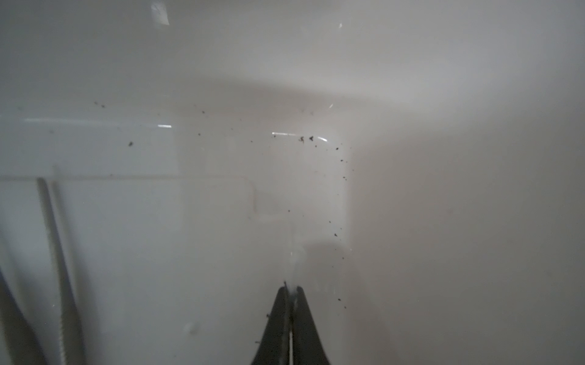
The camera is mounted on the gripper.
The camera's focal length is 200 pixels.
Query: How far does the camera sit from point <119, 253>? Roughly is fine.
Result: 3 inches.
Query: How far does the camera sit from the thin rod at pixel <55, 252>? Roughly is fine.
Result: 3 inches.
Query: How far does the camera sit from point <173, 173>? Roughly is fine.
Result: 4 inches.
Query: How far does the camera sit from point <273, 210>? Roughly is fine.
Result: 4 inches.
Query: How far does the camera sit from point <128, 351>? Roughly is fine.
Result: 3 inches.
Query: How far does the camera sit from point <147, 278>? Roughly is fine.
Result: 4 inches.
